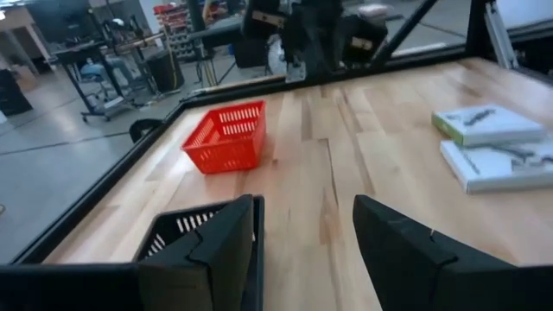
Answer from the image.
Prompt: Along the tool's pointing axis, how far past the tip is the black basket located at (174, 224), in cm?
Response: 14.0

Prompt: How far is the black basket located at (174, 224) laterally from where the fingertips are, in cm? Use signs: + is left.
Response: +11.4

